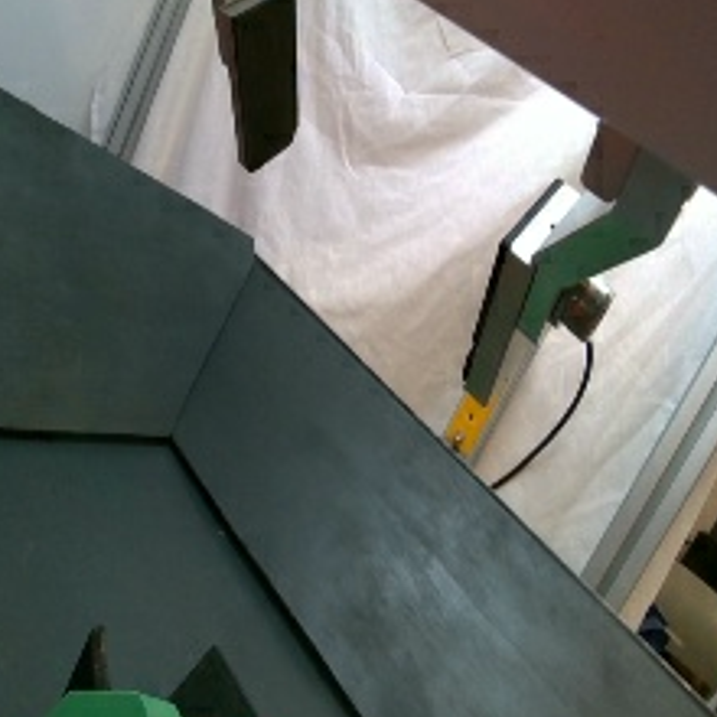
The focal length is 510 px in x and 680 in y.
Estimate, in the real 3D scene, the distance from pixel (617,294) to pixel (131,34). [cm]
88 centimetres
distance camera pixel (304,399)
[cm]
54 centimetres
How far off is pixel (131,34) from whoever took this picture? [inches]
36 inches
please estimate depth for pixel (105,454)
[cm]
44 centimetres
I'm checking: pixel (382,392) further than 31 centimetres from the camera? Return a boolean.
true
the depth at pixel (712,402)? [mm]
487 millimetres
